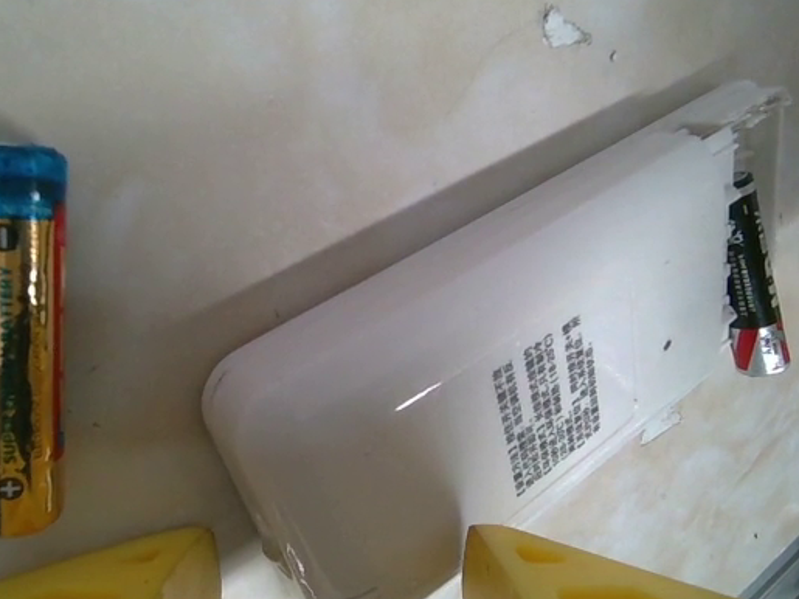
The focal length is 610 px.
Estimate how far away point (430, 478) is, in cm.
8.7
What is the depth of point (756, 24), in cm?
12.6
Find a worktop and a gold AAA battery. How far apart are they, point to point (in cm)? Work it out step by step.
Worktop: at (312, 107), depth ≈ 8.2 cm
Gold AAA battery: at (10, 340), depth ≈ 6.3 cm
Offset in the image plane ≈ 4.4 cm
Depth offset = 8.2 − 6.3 = 1.9 cm
Straight-line distance = √(offset in the image plane² + depth offset²) = √(4.4² + 1.9²) = 4.8 cm
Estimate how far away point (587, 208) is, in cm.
9.5
